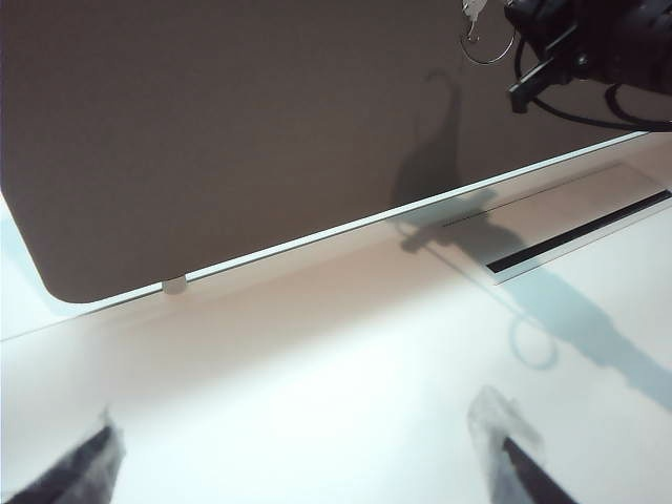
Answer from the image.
Question: Checking: how far is the white desk at pixel (x=316, y=368) from my camera right now, in inches?
Answer: It's 16.8 in away.

Question: Pixel (x=432, y=198) is further than pixel (x=392, y=95) by how much, in inches?
Answer: Approximately 7.3 in.

Question: Pixel (x=383, y=55) — depth, in inches?
Answer: Approximately 16.5 in.

Question: Compute the depth of pixel (x=173, y=116) in camera coordinates. Give it in inches.
Answer: 13.9 in, roughly.

Question: Does the gap between the lens and pixel (x=139, y=479) exceed 20 in? Answer yes or no.
Answer: no

Question: Pixel (x=440, y=407) — depth, in inches?
Answer: The depth is 16.0 in.

